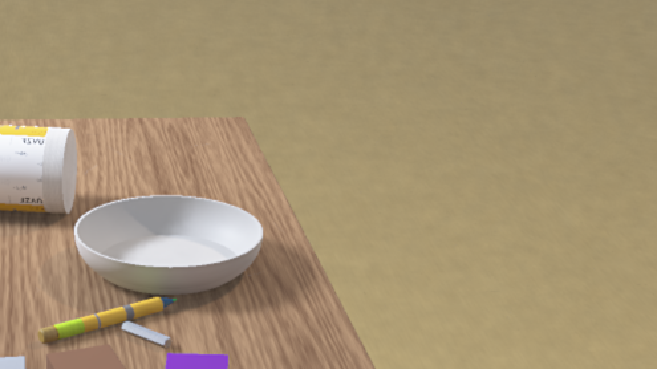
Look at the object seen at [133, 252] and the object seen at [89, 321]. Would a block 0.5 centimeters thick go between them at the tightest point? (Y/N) Y
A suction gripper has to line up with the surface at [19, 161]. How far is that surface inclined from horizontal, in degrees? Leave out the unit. 60
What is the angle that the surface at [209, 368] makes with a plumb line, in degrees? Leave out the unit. 90
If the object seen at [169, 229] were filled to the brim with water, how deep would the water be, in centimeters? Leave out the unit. 2.6
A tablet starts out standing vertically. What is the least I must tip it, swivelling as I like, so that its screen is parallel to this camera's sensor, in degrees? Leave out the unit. 20
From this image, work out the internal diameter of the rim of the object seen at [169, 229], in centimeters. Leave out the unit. 13.0
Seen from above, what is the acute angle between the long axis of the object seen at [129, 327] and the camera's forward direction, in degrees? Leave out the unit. 56
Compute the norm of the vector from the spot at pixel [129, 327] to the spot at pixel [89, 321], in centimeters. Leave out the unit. 2.5
